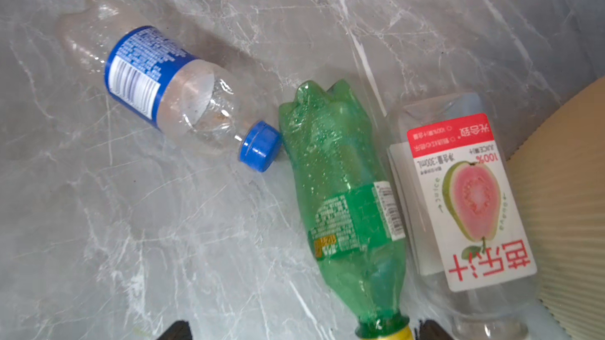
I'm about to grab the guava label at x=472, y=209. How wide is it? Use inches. Close to 2.0 inches.
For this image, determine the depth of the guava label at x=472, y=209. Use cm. 16.3 centimetres, roughly.
